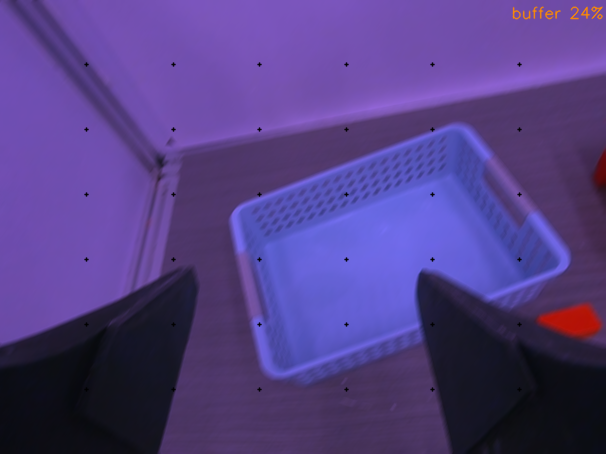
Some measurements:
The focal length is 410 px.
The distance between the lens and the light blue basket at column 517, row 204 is 15.7 in.
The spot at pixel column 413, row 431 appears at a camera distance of 15.2 in.
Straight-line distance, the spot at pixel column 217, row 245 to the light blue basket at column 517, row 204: 14.7 in.
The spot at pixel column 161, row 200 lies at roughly 26.0 in from the camera.
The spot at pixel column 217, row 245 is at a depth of 22.4 in.
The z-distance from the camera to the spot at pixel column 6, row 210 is 17.5 in.
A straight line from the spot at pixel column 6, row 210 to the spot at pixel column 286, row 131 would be 15.4 in long.
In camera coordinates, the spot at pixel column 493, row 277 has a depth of 17.5 in.
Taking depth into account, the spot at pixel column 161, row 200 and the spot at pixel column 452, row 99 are 18.9 in apart.
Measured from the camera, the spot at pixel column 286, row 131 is 26.1 in away.
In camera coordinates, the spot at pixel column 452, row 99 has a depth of 24.1 in.
